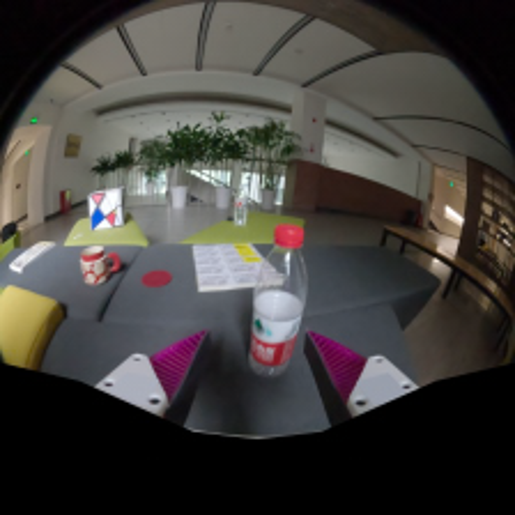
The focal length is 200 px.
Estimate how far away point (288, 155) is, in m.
3.805
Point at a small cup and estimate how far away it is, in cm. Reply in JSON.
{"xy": [95, 267], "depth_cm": 41.0}
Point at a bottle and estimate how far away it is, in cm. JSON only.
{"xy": [281, 288], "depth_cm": 22.9}
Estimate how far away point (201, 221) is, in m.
2.820
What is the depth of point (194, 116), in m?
5.727
